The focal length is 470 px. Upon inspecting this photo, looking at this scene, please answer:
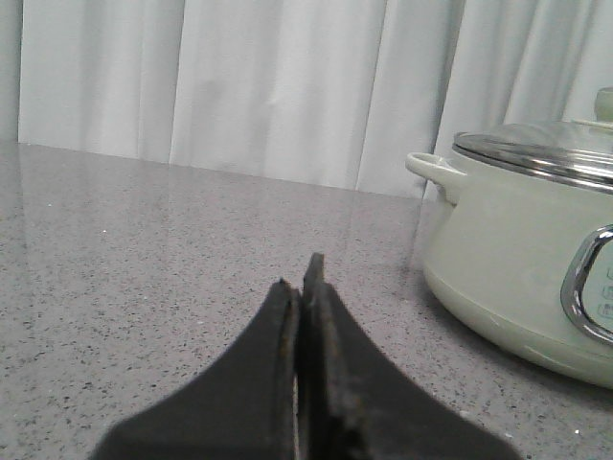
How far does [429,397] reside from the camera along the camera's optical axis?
7.0 cm

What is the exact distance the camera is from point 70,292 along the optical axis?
0.34m

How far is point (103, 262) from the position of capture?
0.40 meters

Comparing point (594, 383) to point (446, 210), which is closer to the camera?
point (594, 383)

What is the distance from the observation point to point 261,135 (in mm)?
783

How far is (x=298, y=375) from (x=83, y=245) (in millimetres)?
378

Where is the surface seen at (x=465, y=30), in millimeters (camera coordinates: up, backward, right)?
(266, -705, 235)

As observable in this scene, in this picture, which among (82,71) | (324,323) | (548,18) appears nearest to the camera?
(324,323)

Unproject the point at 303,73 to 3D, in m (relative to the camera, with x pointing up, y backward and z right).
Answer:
(0.216, -0.749, -0.007)

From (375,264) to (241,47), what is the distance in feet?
1.45

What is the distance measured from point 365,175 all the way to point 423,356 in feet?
1.63

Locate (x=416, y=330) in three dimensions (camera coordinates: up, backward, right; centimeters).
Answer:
(-9.1, -35.3, 8.1)

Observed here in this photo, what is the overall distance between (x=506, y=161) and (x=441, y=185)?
5.5 centimetres

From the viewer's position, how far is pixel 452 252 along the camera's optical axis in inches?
13.76

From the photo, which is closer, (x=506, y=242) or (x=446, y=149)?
(x=506, y=242)

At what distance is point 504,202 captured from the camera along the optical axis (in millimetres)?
311

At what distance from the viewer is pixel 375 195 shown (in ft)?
2.54

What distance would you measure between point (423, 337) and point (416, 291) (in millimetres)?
81

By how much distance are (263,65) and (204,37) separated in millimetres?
99

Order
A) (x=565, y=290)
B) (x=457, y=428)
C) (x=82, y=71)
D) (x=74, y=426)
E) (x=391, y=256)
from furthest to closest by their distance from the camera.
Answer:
(x=82, y=71), (x=391, y=256), (x=565, y=290), (x=74, y=426), (x=457, y=428)

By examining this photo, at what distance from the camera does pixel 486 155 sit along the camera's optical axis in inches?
12.96

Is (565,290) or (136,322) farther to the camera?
(136,322)

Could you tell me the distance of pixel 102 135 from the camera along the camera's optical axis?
2.589ft
